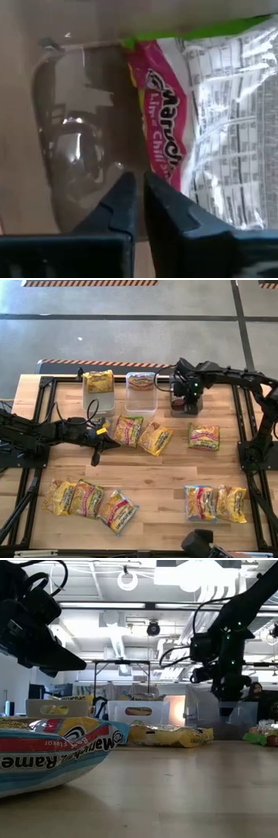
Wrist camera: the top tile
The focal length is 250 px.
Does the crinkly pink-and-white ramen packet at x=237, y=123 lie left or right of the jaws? right
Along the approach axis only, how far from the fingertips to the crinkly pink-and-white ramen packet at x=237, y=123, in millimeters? 18 mm
